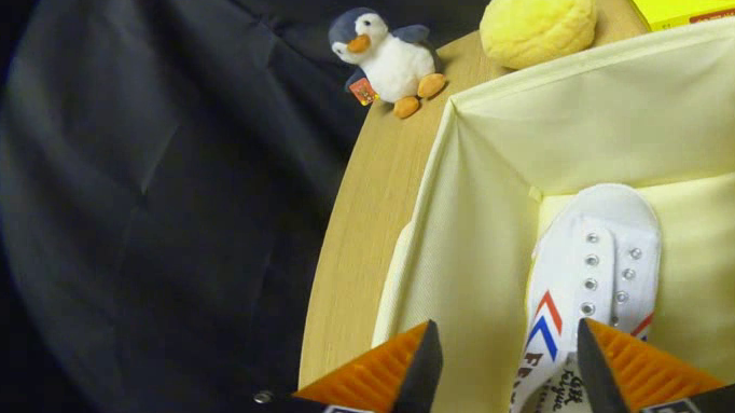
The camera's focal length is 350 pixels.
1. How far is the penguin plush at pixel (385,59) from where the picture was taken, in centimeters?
53.4 cm
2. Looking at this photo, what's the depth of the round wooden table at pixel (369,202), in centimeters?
56.2 cm
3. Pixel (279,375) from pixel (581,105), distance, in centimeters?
94.2 cm
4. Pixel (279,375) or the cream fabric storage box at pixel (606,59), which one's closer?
the cream fabric storage box at pixel (606,59)
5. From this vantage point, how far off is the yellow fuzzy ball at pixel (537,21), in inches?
12.7 in
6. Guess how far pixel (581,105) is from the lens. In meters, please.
0.173 m
